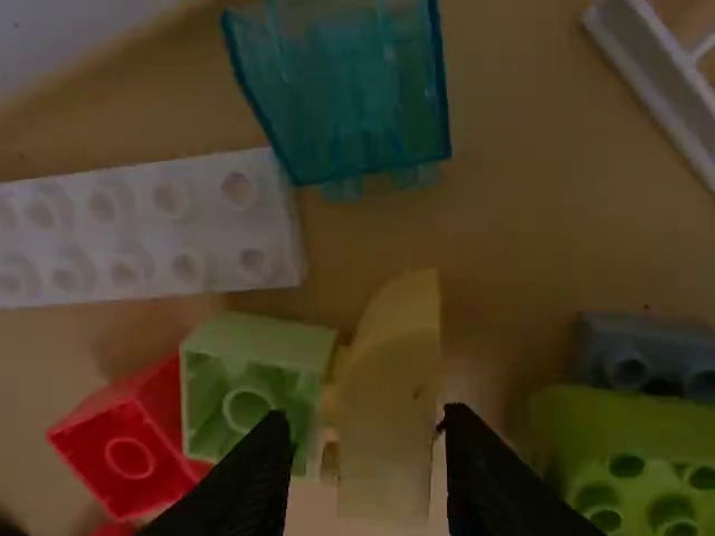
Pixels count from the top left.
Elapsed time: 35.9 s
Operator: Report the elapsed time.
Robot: 35.9 s
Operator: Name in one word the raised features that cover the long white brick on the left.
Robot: Studs
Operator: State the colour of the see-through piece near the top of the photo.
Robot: The see-through piece is teal blue.
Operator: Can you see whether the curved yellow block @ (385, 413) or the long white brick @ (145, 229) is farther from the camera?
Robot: the long white brick
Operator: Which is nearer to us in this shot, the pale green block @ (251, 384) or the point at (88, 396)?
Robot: the pale green block @ (251, 384)
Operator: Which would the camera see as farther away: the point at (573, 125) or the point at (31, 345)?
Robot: the point at (31, 345)
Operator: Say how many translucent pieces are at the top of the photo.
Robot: There is one translucent piece.
